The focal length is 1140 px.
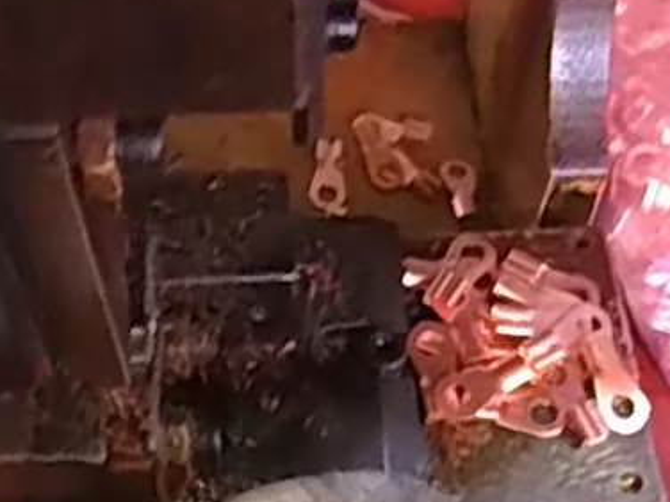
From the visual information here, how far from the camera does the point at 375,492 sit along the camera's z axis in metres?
0.20

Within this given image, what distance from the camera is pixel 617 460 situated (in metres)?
0.27

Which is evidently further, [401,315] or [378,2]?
[378,2]

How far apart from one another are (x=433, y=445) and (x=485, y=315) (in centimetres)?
3.7

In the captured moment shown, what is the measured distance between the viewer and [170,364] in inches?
9.61

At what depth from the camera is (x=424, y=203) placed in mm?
367

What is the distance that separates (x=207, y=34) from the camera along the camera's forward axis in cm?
13.5

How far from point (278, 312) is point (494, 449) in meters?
0.06

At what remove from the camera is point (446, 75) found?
0.40 metres

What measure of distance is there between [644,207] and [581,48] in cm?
7.4

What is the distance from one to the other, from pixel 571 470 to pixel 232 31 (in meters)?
0.17

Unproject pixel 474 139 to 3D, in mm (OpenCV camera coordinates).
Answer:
(46, -36, 386)

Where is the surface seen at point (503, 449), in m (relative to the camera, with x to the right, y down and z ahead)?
(0.040, 0.047, 0.267)

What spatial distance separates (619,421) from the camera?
27.1 cm

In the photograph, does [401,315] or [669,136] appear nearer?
[401,315]

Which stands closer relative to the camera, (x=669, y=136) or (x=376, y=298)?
(x=376, y=298)

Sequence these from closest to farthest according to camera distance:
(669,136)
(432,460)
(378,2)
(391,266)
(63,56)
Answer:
1. (63,56)
2. (432,460)
3. (391,266)
4. (669,136)
5. (378,2)

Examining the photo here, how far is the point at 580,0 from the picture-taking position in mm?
291

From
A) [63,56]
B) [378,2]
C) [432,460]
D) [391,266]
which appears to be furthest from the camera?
[378,2]

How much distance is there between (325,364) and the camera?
27.0 cm

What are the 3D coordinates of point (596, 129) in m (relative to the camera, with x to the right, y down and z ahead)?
(0.067, -0.031, 0.301)
